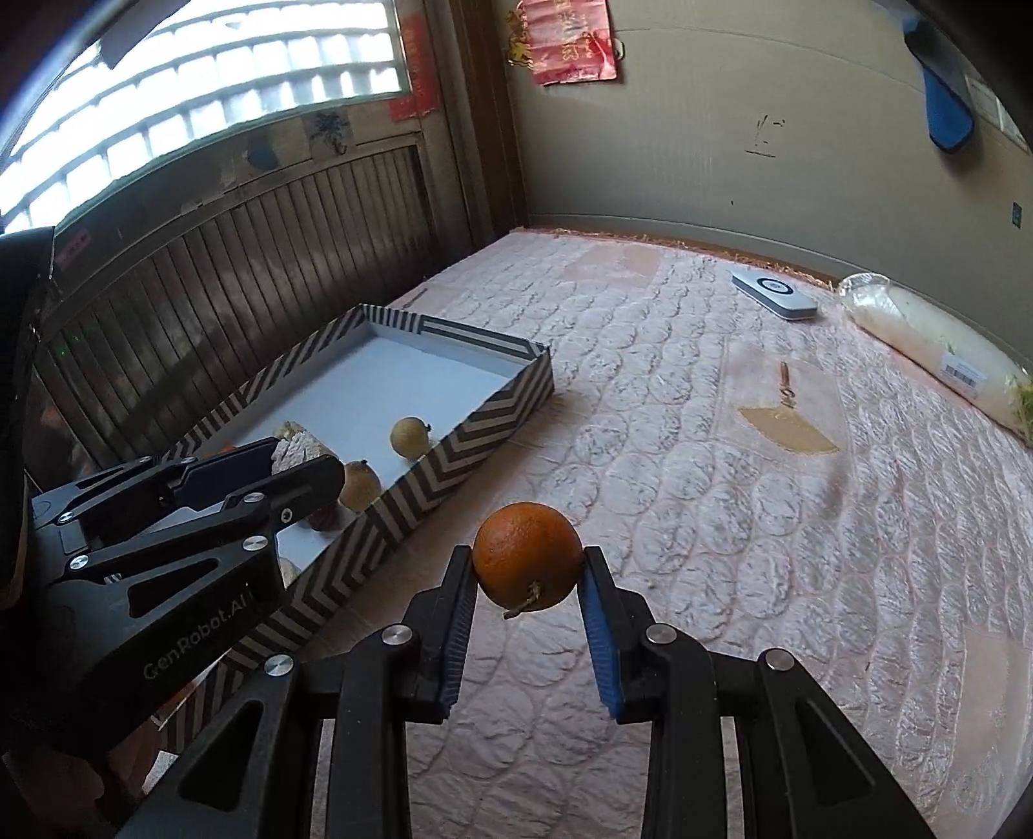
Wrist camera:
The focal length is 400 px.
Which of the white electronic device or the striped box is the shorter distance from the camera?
the striped box
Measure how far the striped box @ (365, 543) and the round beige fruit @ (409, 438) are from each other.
7.2 centimeters
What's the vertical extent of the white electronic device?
1.8 centimeters
